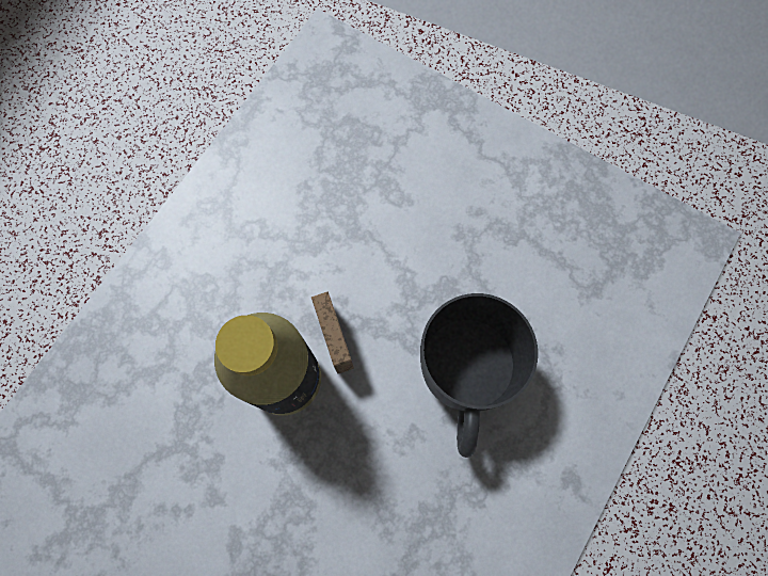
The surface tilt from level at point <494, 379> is 0°.
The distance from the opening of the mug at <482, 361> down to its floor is 5.4 cm.
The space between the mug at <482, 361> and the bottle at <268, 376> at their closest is 6.9 cm.
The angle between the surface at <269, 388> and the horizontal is 63°.
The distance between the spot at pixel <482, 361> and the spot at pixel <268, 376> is 17.0 cm.
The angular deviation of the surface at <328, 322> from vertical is 90°.
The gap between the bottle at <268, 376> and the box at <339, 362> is 1.0 cm.
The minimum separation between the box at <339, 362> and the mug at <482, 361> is 4.6 cm.
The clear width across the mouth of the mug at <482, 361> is 7.0 cm.
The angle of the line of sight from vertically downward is 16°.
